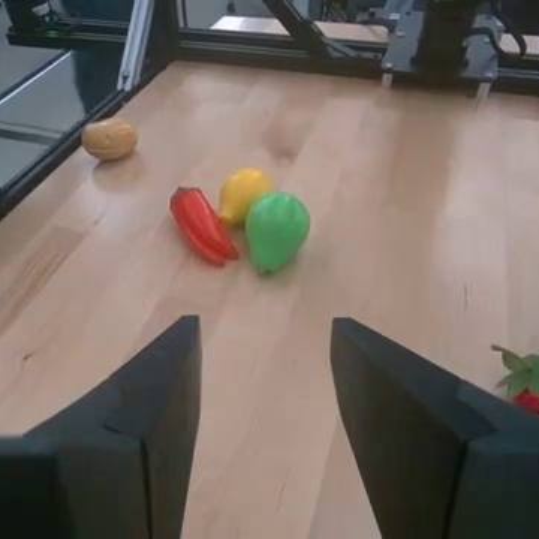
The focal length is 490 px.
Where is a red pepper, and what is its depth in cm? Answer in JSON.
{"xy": [202, 226], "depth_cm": 39.2}
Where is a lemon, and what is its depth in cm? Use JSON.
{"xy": [249, 184], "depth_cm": 39.8}
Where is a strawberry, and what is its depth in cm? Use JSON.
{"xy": [538, 382], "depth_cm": 26.8}
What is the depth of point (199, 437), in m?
0.282
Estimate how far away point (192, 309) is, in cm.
35.7
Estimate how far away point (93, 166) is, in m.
0.506
